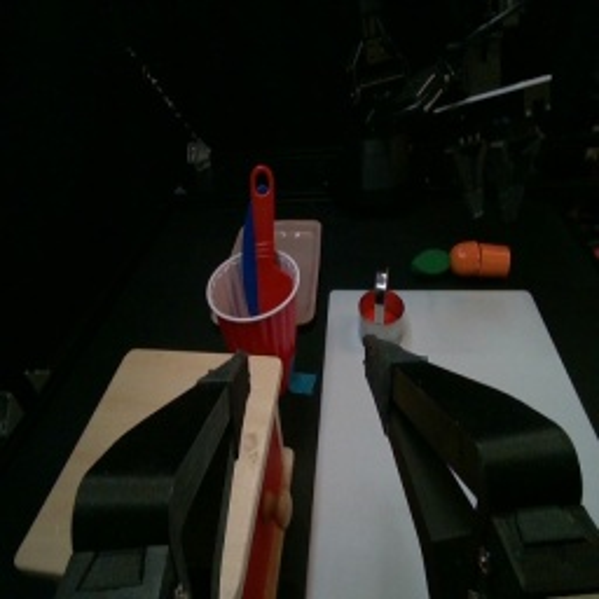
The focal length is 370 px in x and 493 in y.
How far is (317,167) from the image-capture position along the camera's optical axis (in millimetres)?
803

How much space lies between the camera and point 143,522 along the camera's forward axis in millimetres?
69

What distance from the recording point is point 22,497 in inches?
15.83

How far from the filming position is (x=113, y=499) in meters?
0.07

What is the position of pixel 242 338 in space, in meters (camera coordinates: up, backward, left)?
(-0.028, -0.388, 0.062)

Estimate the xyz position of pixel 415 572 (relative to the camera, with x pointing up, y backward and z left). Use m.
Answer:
(-0.168, -0.301, -0.095)

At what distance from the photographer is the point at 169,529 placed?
2.70 inches

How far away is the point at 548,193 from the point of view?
0.69 metres

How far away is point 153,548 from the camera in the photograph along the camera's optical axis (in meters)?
0.07

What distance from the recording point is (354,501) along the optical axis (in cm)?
34.2

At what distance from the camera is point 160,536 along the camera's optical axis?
0.225 ft

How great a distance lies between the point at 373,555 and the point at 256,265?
243 mm

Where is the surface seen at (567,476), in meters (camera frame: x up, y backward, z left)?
(-0.026, -0.072, -0.053)
